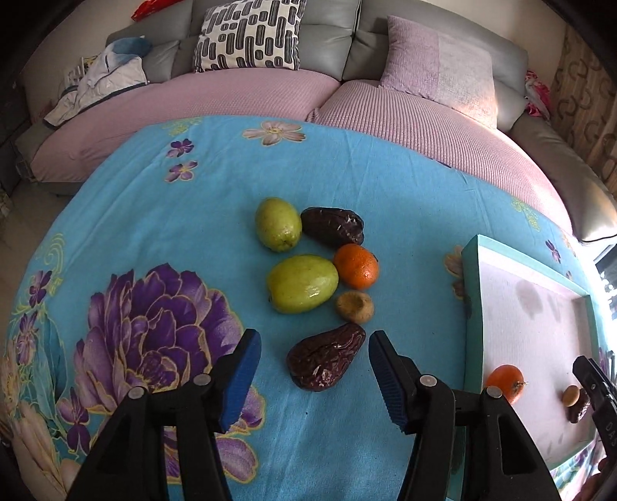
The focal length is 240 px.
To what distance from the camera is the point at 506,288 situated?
19.0 centimetres

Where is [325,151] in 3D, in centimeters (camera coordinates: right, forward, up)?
(1.6, 27.3, 15.3)

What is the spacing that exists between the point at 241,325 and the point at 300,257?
62 millimetres

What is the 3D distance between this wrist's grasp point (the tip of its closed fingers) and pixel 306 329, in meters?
0.030

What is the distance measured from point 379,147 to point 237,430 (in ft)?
1.161

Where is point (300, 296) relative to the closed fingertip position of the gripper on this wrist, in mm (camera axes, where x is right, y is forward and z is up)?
(-7, 19, 19)

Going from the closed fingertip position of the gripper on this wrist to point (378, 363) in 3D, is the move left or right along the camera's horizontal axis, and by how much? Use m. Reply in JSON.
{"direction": "right", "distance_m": 0.030}

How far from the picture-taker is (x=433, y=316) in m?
0.173

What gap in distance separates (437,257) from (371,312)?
0.102 metres

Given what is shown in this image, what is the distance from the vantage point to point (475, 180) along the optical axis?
11.51 inches

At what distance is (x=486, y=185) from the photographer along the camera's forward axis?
29.1 centimetres

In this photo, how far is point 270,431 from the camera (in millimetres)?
122

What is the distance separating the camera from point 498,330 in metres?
0.166

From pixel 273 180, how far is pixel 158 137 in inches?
9.46

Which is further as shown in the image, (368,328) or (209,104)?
(209,104)

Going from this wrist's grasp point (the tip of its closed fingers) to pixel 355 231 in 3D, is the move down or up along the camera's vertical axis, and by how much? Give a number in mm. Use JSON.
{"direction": "up", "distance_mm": 66}

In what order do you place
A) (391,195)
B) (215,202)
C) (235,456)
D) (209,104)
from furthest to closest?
(209,104), (391,195), (215,202), (235,456)

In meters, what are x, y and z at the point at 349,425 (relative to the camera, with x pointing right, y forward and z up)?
(0.024, 0.128, -0.098)

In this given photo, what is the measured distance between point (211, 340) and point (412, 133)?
443 millimetres

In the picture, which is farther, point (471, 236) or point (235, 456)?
point (471, 236)

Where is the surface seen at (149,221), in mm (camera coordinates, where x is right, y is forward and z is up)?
(-165, 193, 51)

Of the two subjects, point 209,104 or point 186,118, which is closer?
point 186,118

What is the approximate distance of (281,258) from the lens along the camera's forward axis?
0.621 feet

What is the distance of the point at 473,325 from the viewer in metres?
0.151

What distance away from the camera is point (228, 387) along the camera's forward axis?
0.242 ft

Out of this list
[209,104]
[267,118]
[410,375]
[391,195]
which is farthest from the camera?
[209,104]

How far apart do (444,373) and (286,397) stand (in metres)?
0.118
